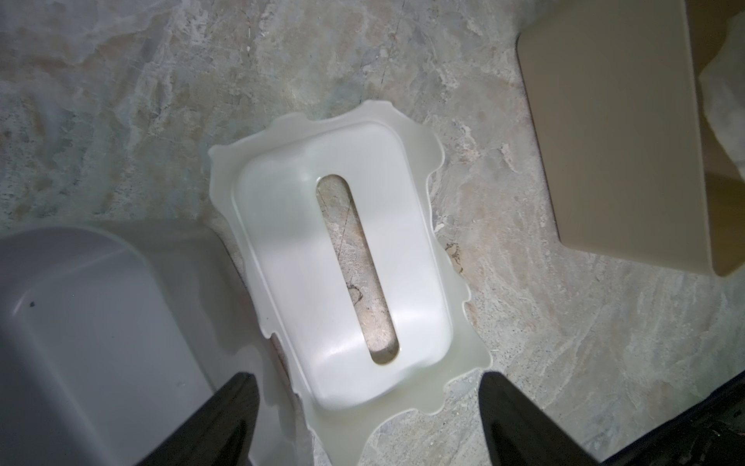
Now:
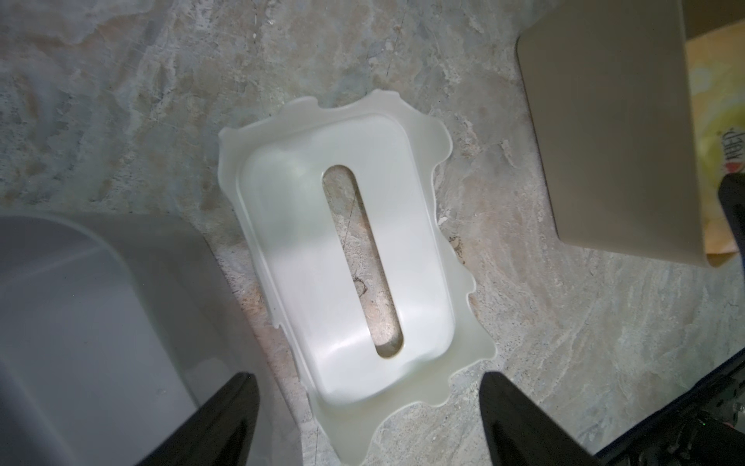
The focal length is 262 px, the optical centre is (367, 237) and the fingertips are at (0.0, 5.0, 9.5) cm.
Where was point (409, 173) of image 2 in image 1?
[404, 181]
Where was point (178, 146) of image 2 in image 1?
[176, 160]
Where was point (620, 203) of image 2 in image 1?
[623, 210]
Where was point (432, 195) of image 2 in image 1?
[427, 202]
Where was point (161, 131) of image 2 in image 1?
[159, 145]
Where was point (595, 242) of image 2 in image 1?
[600, 248]
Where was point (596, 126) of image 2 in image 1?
[598, 130]
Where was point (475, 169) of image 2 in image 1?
[473, 174]
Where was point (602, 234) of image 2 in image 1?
[608, 240]
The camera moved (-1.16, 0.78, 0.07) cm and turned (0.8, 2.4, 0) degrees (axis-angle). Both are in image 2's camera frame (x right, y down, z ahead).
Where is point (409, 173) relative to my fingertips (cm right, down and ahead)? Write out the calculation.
Same point in image 1: (404, 181)
Lens distortion: small
With the camera's turn undone = (404, 181) rotated by (-0.8, -2.4, 0) degrees = (393, 185)
Disparity in x = 393 - 409 = -16 px
Pixels from centre = 393 - 367 = 26 px
Depth = (focal length * move right - pixels from centre * move ahead) / disparity = (262 * (-1.16) - 26 * 0.07) / (-16) = (-303.92 - 1.82) / (-16) = -305.74 / (-16) = 19.1 cm
Right of the camera ~ 3.1 cm
Down from the camera ~ -4.4 cm
From the fingertips = (right, down, depth) - fingertips = (3.1, -4.4, 19.1) - (0.0, 5.0, 9.5) = (3.1, -9.4, 9.6) cm
Is that point where the fingertips would close? no
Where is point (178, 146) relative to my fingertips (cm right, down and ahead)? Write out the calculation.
Same point in image 1: (176, 160)
Lens distortion: small
With the camera's turn undone = (176, 160) rotated by (-0.8, -2.4, 0) degrees = (159, 162)
Disparity in x = 159 - 178 = -19 px
Pixels from centre = 159 - 367 = -208 px
Depth = (focal length * move right - pixels from centre * move ahead) / disparity = (262 * (-1.16) - (-208) * 0.07) / (-19) = (-303.92 - (-14.56)) / (-19) = -289.36 / (-19) = 15.2 cm
Right of the camera ~ -11.0 cm
Down from the camera ~ -5.0 cm
From the fingertips = (right, down, depth) - fingertips = (-11.0, -5.0, 15.2) - (0.0, 5.0, 9.5) = (-11.0, -10.0, 5.7) cm
Is that point where the fingertips would close? no
